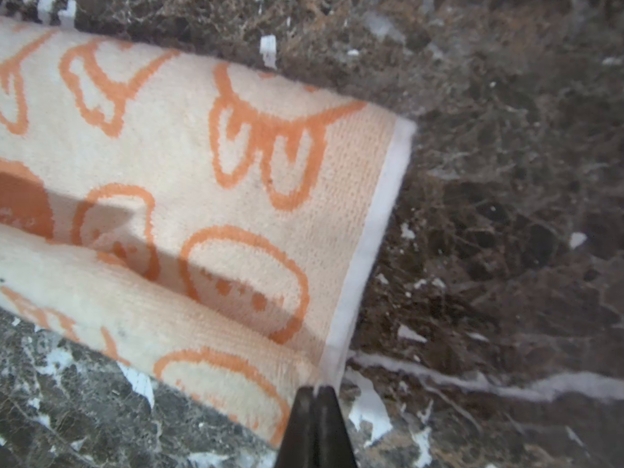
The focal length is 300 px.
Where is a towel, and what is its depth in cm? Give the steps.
Location: (150, 195)
Endpoints: (68, 338), (158, 47)
Apparent size = √((158 - 68)² + (338 - 47)²) = 305 px
Physical size ≈ 10.9 cm
Distance from the camera = focal length · physical size / apparent size = 300 · 10.9 / 305 = 10.7 cm
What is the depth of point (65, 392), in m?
0.152
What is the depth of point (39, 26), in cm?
12.2
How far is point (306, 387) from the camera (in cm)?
9.3
